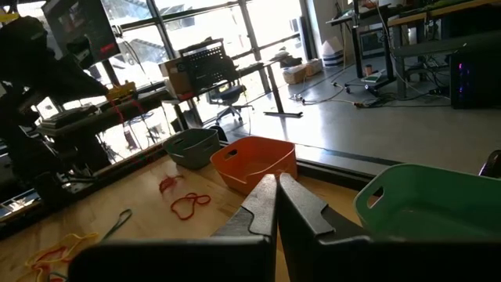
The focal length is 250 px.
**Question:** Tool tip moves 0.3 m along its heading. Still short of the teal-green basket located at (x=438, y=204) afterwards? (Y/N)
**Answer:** N

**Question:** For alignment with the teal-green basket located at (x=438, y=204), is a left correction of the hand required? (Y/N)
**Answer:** N

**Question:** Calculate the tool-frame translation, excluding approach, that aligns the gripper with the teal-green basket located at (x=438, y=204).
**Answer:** 0.187 m to the right, 0.103 m down

